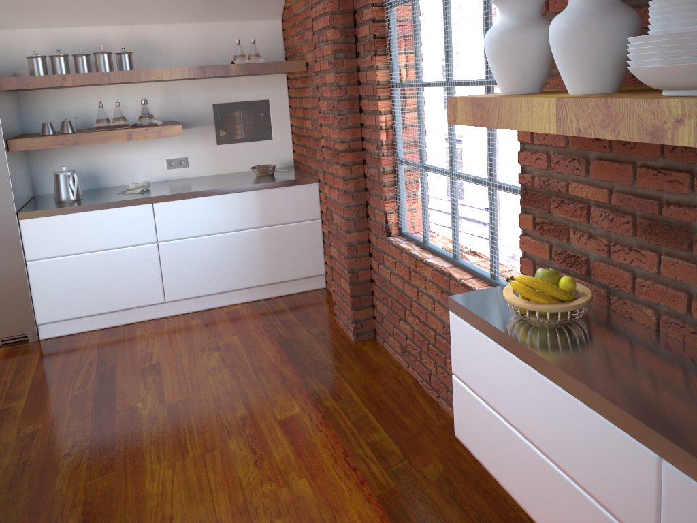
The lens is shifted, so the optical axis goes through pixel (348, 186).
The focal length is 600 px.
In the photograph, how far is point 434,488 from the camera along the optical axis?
7.46 ft

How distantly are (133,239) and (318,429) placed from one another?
2011 mm

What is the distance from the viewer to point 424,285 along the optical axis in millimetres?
2864

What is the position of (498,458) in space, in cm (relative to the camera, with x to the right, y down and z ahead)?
(42, 77, 169)

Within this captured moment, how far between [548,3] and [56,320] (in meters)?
3.63

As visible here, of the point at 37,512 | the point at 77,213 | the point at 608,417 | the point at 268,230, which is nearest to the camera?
the point at 608,417

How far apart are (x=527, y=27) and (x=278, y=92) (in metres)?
3.60

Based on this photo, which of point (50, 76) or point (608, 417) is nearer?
point (608, 417)

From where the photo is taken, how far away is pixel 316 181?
4.40 meters

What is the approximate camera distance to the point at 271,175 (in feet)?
15.1

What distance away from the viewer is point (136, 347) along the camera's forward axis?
3.74 meters

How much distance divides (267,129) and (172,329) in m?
1.79

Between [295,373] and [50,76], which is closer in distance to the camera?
[295,373]

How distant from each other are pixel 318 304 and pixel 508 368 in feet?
9.05

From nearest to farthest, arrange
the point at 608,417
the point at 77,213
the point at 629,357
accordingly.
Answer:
the point at 608,417
the point at 629,357
the point at 77,213

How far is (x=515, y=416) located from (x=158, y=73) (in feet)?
10.7

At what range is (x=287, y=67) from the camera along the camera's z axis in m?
4.27

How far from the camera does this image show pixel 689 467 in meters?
1.04

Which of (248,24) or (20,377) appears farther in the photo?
(248,24)

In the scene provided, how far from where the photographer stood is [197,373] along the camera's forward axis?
3.34 metres

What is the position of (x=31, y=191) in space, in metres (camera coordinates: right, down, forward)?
(-2.30, 0.04, 4.35)

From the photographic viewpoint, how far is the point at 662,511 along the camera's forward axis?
1.12 m

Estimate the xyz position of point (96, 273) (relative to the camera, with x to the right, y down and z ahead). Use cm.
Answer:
(-168, 58, 399)
